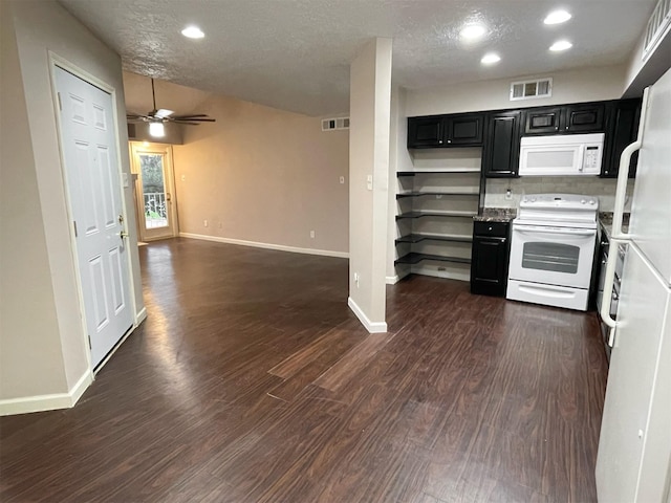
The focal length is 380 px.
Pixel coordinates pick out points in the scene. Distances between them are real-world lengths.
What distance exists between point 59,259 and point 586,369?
3.71 meters

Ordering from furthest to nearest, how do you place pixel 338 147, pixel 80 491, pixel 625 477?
1. pixel 338 147
2. pixel 80 491
3. pixel 625 477

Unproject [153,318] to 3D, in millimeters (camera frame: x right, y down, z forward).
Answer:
(-1875, 686, 3902)

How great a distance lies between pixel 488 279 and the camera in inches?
180

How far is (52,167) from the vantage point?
2301 mm

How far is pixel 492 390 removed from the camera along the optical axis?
8.39 ft

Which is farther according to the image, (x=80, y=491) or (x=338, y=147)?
(x=338, y=147)

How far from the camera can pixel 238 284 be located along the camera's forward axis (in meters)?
5.14

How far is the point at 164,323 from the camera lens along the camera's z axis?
376cm

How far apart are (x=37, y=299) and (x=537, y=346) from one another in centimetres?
366

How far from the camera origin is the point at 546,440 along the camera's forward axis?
2059mm

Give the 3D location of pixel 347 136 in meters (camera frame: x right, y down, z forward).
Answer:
(0.20, -1.94, 6.40)

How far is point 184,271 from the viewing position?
586cm

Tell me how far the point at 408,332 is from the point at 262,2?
2.84m

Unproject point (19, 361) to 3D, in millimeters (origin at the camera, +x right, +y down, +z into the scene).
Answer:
(-1897, 657, 2271)

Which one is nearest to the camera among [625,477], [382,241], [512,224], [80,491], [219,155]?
[625,477]

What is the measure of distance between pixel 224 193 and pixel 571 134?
6503mm

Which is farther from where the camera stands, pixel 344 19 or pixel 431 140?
pixel 431 140

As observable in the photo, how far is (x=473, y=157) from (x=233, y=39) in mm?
3299

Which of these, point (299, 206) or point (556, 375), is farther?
point (299, 206)

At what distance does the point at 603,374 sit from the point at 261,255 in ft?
18.2

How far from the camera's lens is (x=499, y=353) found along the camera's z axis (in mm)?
3090

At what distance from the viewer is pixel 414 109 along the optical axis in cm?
504
